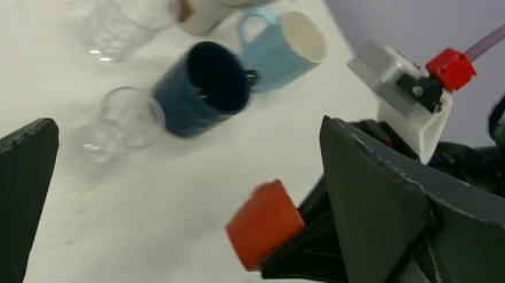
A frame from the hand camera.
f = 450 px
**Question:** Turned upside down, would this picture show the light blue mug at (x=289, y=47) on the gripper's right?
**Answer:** no

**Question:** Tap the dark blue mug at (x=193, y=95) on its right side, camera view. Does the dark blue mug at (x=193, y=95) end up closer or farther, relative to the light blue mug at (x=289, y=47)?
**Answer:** farther

